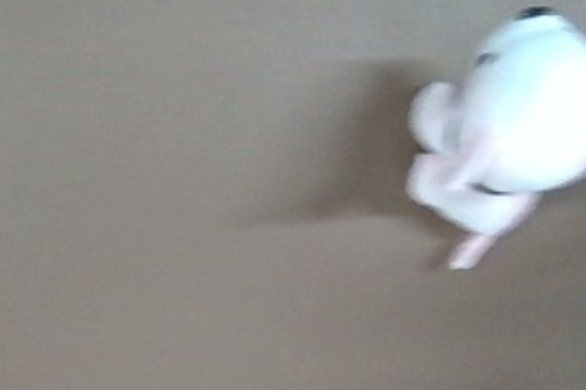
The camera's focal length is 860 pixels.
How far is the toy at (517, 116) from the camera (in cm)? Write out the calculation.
Physical size ≈ 10.1 cm
Edges: (475, 59), (569, 184)
Apparent size = √((569 - 475)² + (184 - 59)²) = 156 px
Distance from the camera = focal length · physical size / apparent size = 860 · 10.1 / 156 = 55.7 cm
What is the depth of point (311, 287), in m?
0.692
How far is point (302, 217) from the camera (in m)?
0.680
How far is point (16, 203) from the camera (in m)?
0.650
